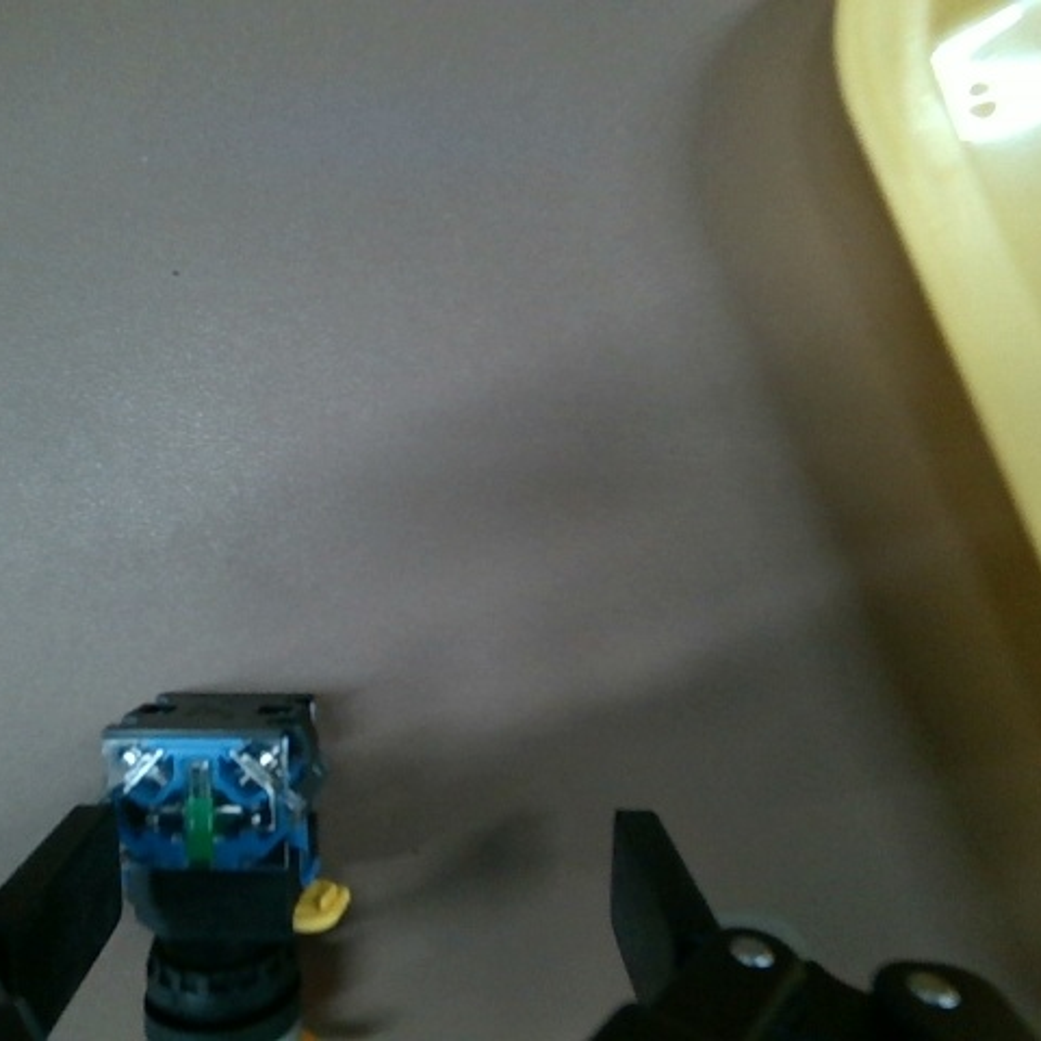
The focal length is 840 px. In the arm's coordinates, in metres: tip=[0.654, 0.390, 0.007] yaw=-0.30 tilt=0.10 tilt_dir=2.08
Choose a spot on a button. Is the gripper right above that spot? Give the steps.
Button: at (209, 836)
Going straight down, the gripper lands at: (381, 810)
Error right in the picture ≈ -0.026 m
Error up in the picture ≈ 0.007 m (measured parallel to the ground, though from here the point appears below the landing spot)
Picture right, in the arm's axes = (cos(yaw), sin(yaw)) = (cos(-0.30), sin(-0.30)) = (0.955, -0.296)
Picture up, in the arm's axes = (-sin(yaw), cos(yaw)) = (0.296, 0.955)
Move = error right * picture right + error up * picture up = -0.026 * (0.955, -0.296) + 0.007 * (0.296, 0.955) = (-0.023, 0.014) m
Target = tip + move = (0.654, 0.390) + (-0.023, 0.014) = (0.631, 0.404) m
Length of the move = sqrt((-0.023)^2 + 0.014^2) = 0.027 m
Lined up (within 0.02 m)? 0.027 >= 0.02, so no
